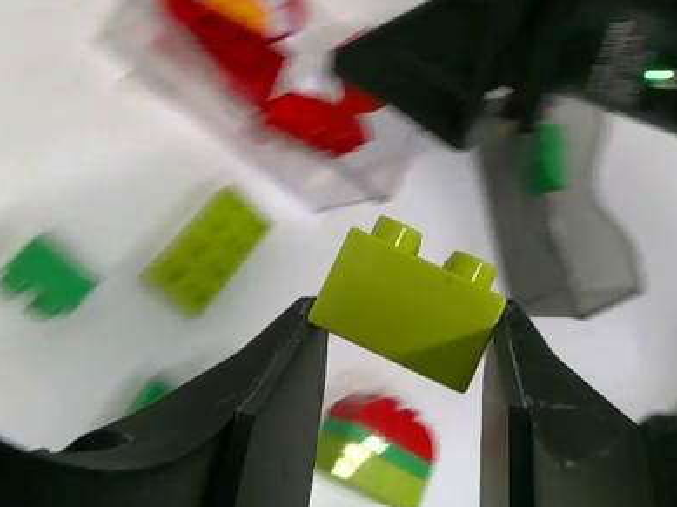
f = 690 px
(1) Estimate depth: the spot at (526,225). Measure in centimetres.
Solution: Roughly 49.6 centimetres from the viewpoint.
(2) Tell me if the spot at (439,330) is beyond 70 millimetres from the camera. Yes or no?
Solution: Yes.
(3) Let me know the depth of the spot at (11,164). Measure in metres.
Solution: That's 0.324 metres.
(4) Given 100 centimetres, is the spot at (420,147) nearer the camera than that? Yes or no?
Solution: Yes.
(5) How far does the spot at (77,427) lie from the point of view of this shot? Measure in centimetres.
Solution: The camera is 32.8 centimetres from the spot at (77,427).
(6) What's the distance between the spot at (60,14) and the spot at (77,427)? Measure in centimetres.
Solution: ~19.6 centimetres
